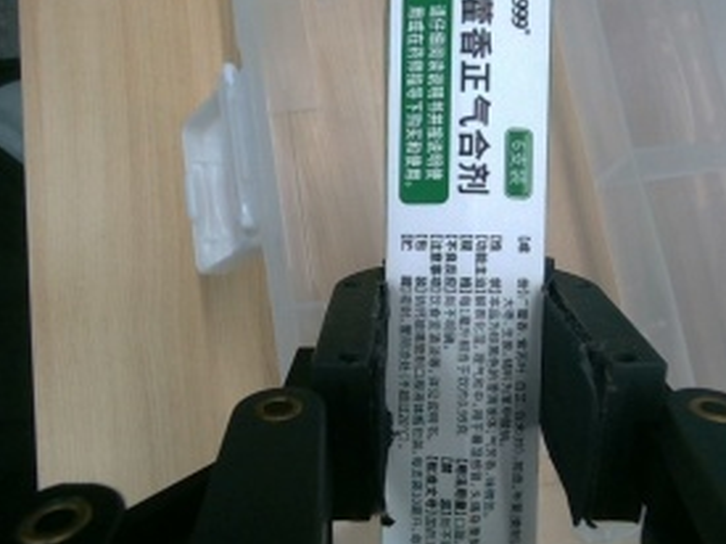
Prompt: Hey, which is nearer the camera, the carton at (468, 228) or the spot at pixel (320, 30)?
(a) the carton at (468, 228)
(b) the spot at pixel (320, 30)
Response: a

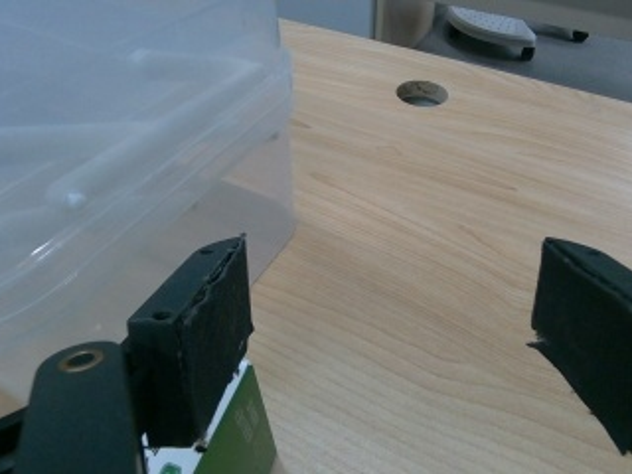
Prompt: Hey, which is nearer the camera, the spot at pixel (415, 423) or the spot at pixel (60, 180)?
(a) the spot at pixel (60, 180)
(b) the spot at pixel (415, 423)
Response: a

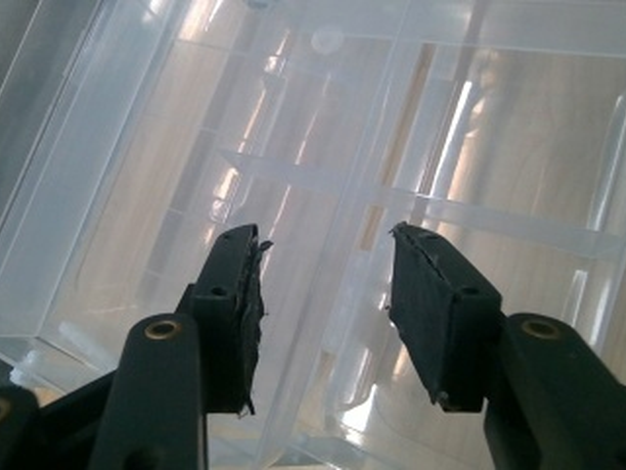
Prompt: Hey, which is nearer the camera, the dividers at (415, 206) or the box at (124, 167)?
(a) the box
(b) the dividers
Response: b

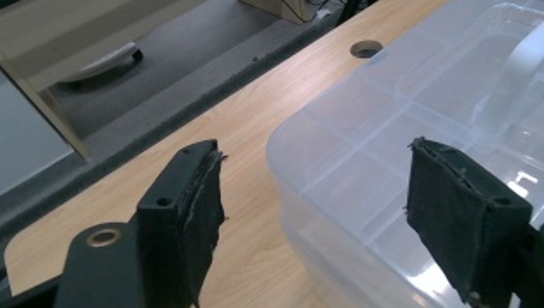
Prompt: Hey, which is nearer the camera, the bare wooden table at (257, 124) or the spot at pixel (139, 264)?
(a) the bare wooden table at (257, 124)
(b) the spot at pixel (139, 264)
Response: b

